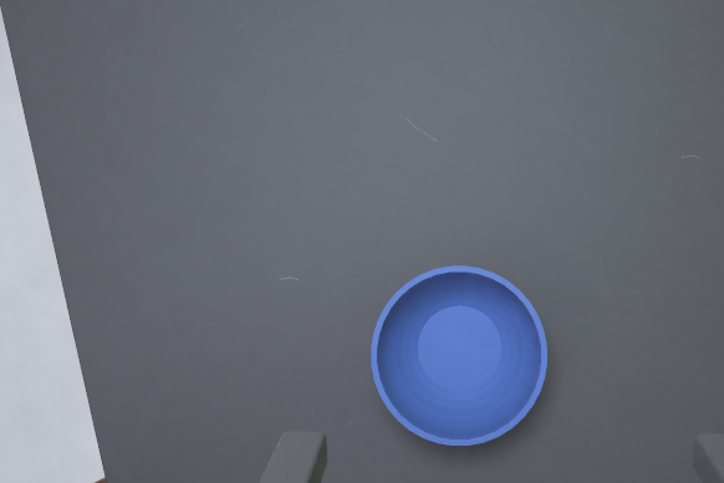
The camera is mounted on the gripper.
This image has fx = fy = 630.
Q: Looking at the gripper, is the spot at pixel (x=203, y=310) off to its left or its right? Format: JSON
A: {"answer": "left"}
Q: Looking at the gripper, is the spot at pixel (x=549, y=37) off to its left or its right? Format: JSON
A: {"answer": "right"}
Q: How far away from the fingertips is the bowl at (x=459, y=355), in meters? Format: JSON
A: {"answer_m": 0.233}
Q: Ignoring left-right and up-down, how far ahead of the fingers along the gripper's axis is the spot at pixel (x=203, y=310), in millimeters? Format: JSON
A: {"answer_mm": 229}
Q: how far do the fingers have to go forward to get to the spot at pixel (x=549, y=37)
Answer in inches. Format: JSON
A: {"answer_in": 11.1}
